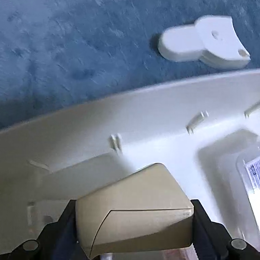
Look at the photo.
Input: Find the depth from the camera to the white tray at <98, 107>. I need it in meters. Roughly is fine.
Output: 0.08 meters.
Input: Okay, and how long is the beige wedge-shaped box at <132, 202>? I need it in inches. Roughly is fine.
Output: 2 inches.
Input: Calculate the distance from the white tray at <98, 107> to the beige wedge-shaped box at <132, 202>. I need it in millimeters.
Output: 47 millimeters.
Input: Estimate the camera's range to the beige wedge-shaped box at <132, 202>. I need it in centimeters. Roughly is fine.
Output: 10 centimeters.
